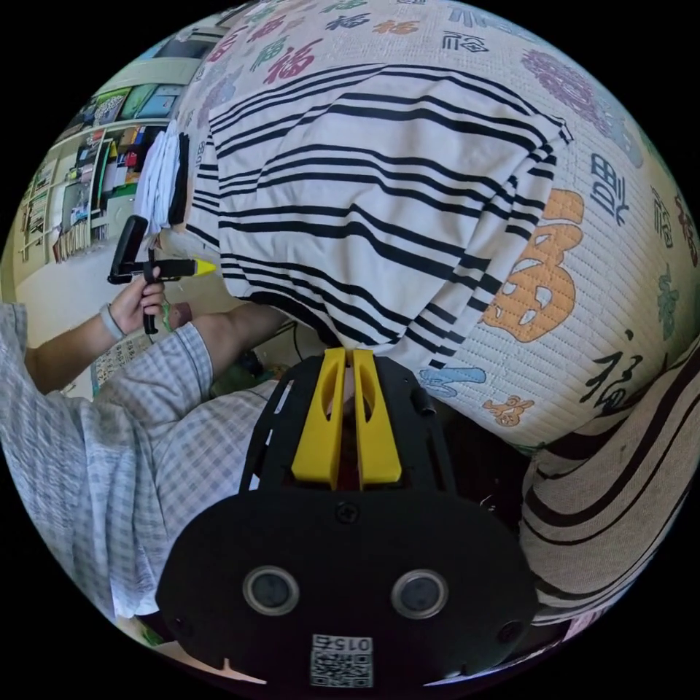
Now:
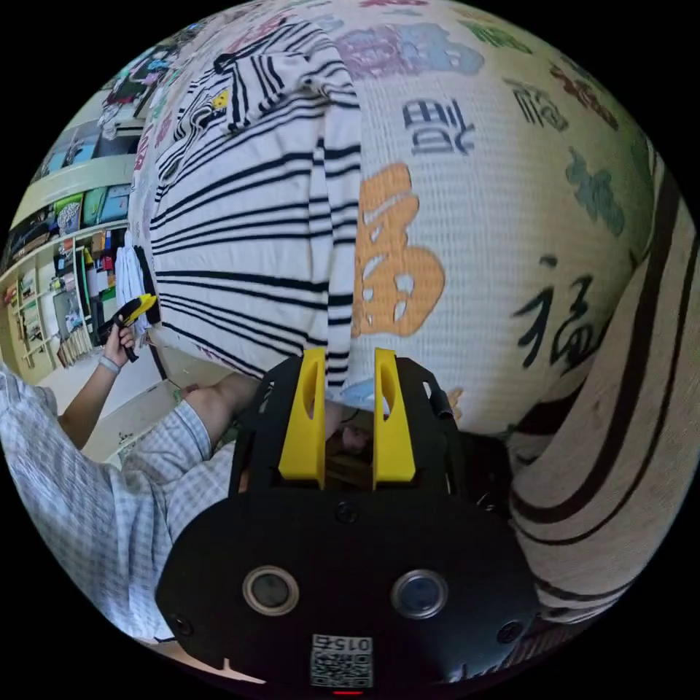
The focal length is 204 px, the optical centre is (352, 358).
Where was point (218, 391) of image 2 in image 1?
[231, 321]
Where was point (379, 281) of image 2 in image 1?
[525, 282]
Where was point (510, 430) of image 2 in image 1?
[539, 447]
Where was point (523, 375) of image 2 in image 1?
[576, 407]
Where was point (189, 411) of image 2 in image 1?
[195, 337]
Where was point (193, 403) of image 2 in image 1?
[202, 329]
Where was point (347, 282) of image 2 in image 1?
[504, 270]
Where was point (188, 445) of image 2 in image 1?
[187, 378]
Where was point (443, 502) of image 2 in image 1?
on the gripper
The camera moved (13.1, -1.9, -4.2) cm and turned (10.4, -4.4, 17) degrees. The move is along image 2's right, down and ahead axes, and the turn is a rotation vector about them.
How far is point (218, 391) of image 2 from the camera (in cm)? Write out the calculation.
Match in image 1: (231, 321)
Lens distortion: too large to triangulate
Depth by eye ~ 55.8 cm
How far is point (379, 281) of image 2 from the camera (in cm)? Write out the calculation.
Match in image 1: (525, 282)
Lens distortion: too large to triangulate
Depth by eye ~ 20.0 cm
